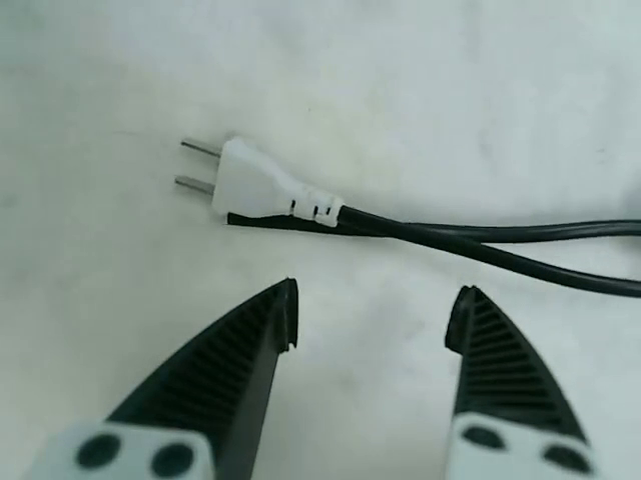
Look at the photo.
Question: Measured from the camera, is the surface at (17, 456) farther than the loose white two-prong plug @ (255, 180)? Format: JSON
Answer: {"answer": true}

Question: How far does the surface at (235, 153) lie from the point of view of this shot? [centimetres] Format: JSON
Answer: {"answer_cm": 15.0}

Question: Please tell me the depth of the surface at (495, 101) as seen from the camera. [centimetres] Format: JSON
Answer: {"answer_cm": 13.4}

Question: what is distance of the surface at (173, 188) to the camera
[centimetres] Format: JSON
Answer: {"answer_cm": 15.8}

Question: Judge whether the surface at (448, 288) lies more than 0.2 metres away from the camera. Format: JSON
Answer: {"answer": false}

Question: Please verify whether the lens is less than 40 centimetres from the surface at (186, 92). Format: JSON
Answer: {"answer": true}

